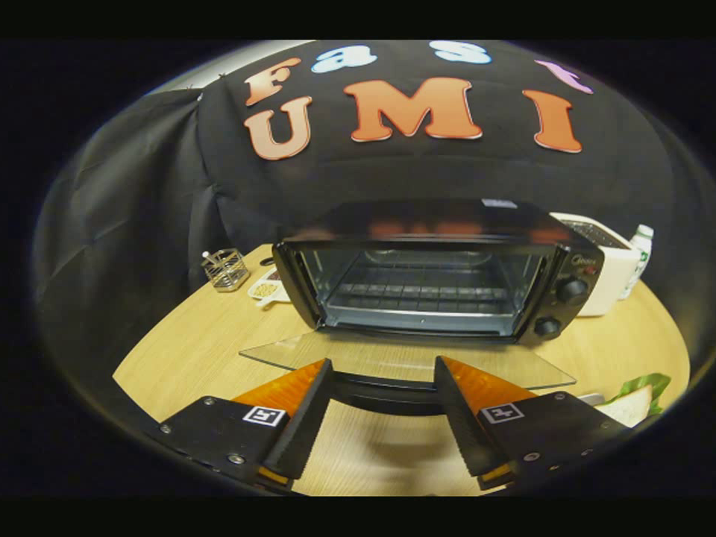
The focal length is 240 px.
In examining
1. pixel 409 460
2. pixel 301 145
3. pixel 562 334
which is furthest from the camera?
pixel 301 145

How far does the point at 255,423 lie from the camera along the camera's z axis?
6.6 centimetres

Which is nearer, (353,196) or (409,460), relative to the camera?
(409,460)

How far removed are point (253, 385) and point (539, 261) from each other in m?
0.410

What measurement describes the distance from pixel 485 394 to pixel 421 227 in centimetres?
20.6

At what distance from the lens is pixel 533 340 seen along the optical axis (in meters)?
0.236

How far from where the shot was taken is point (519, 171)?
531 millimetres

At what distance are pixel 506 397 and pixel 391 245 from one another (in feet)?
0.590

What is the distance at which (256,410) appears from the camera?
0.075 meters

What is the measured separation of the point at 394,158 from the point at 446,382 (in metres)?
0.694

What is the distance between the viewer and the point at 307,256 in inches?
11.99

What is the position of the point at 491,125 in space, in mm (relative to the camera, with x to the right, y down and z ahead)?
(348, -461, 486)

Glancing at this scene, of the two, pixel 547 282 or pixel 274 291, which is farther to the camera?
pixel 274 291

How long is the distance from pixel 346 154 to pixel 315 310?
59.0 centimetres

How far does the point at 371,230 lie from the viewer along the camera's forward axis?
10.22 inches

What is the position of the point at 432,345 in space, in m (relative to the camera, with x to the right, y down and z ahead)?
(0.100, 0.121, 0.308)

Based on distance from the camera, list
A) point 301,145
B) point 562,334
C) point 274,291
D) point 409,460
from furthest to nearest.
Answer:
point 301,145, point 274,291, point 562,334, point 409,460

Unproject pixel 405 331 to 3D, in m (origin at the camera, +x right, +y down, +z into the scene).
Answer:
(0.063, 0.098, 0.316)

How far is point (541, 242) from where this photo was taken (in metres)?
0.180

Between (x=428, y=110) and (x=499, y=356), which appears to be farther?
(x=428, y=110)

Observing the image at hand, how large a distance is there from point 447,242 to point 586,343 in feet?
0.965

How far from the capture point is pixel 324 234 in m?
0.276

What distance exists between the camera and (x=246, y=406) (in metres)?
0.077
